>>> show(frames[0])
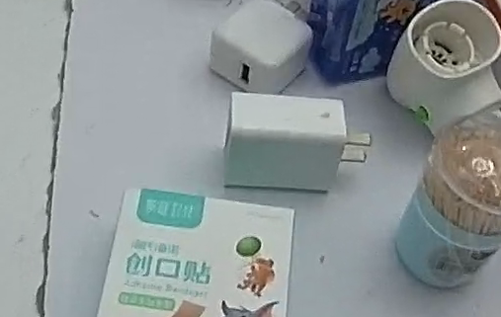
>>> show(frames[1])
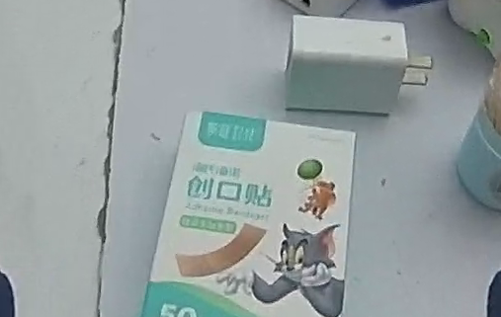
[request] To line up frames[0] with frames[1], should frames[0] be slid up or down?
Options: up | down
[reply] up
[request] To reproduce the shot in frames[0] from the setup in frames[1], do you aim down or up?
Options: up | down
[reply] up
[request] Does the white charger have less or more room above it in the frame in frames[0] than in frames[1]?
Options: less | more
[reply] more
